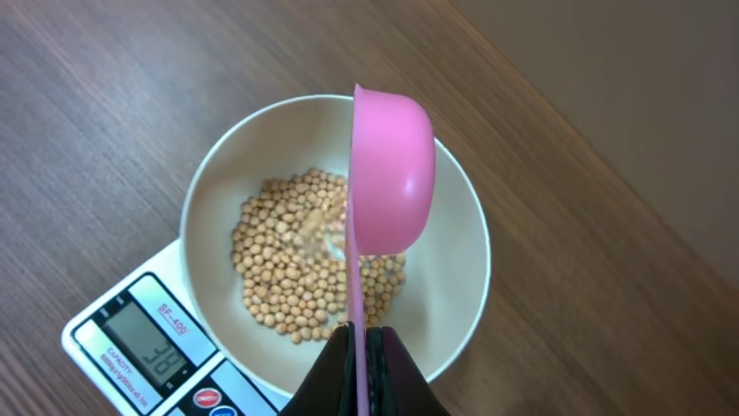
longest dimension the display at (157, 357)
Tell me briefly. Judging from the image, the display at (157, 357) is about 0.050 metres long.
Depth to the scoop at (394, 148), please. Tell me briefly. From the lens, the scoop at (394, 148) is about 0.120 metres away.
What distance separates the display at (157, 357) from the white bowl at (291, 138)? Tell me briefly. The distance separating the display at (157, 357) and the white bowl at (291, 138) is roughly 0.156 metres.
